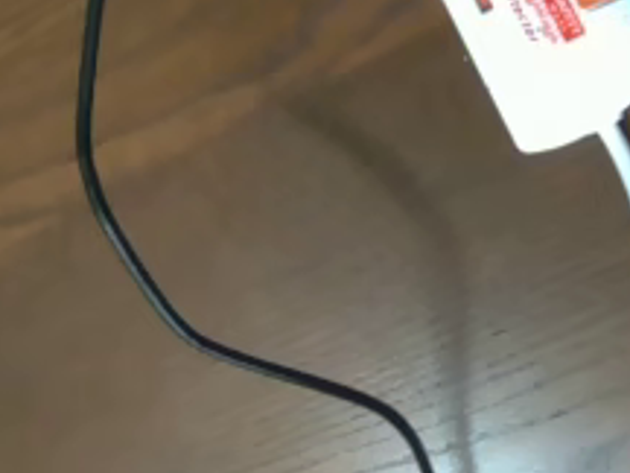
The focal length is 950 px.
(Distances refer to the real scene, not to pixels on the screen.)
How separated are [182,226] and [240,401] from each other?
8.2cm

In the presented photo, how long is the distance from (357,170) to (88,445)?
0.605 ft

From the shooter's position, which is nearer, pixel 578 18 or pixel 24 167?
pixel 578 18

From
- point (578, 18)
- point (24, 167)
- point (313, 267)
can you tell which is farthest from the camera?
point (24, 167)

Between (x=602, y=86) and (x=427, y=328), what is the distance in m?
0.123

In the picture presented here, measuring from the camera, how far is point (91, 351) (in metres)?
0.441

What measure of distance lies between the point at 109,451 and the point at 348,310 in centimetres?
13.6

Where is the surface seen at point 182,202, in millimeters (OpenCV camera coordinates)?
(-58, -15, 418)

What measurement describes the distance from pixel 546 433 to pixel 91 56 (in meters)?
0.244

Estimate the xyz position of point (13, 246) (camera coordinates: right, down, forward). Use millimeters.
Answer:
(-140, 5, 444)

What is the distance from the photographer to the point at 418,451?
406 millimetres

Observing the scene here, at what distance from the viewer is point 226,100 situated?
406 millimetres

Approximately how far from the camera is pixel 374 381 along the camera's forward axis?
0.407 m

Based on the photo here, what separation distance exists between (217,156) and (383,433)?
139mm

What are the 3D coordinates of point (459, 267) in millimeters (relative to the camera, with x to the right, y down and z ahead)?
(60, 12, 389)

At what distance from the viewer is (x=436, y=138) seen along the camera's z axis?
1.259 ft

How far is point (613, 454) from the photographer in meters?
0.384

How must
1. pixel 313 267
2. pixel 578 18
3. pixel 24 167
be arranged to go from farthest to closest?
pixel 24 167 > pixel 313 267 > pixel 578 18

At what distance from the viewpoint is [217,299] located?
420 millimetres

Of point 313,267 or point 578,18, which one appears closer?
point 578,18

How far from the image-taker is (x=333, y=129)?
395 mm

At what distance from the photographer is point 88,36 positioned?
1.268 ft
